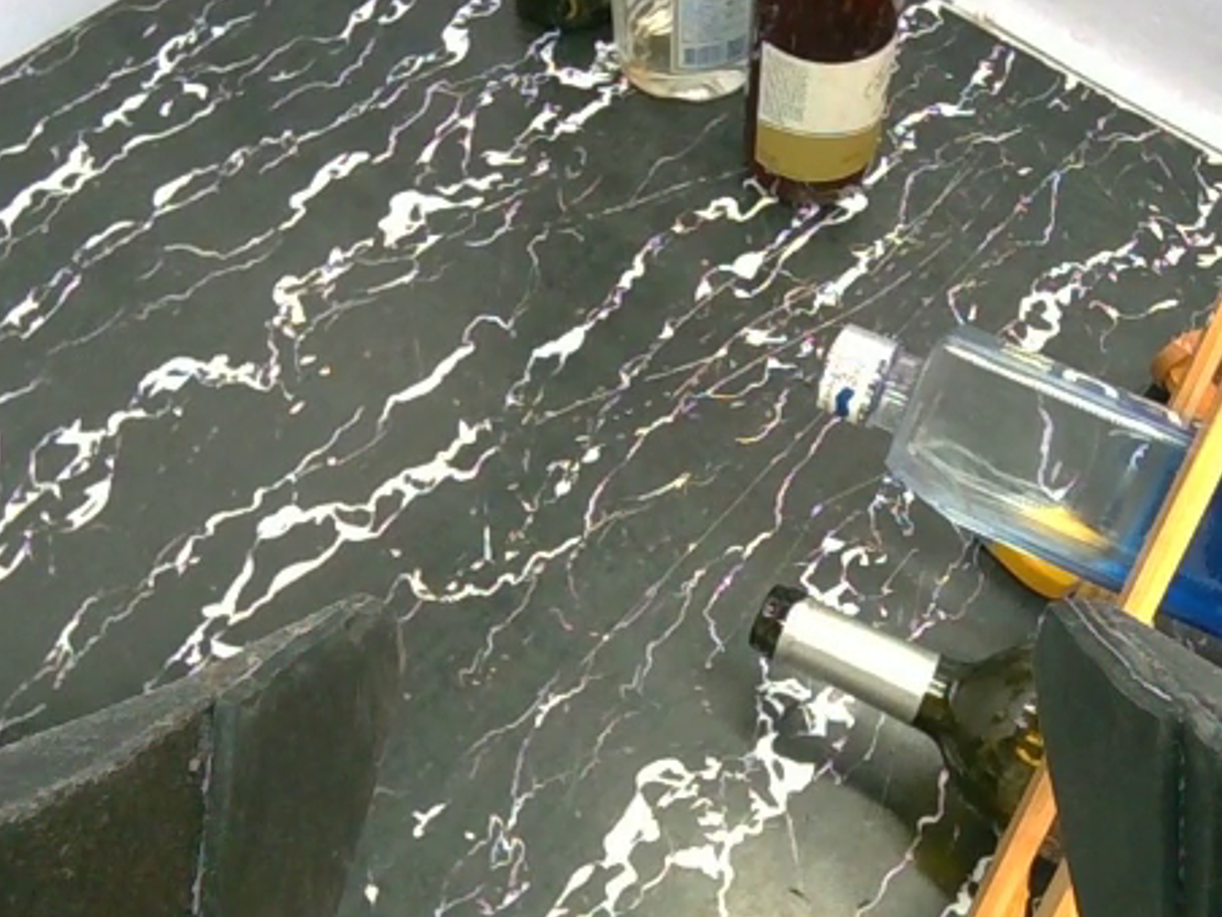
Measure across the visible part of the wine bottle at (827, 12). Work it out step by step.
Physical size ≈ 6.9 cm
Opposite edges: (756, 7), (899, 17)
Apparent size = √((899 - 756)² + (17 - 7)²) = 143 px
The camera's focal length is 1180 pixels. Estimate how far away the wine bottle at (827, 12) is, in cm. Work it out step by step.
Distance from the camera = focal length · physical size / apparent size = 1180 · 6.9 / 143 = 56.9 cm
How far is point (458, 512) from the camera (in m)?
0.552
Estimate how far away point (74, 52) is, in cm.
68.4
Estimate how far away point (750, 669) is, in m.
0.523
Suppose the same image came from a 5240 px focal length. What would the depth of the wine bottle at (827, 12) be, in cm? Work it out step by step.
Distance from the camera = focal length · physical size / apparent size = 5240 · 6.9 / 143 = 252.8 cm
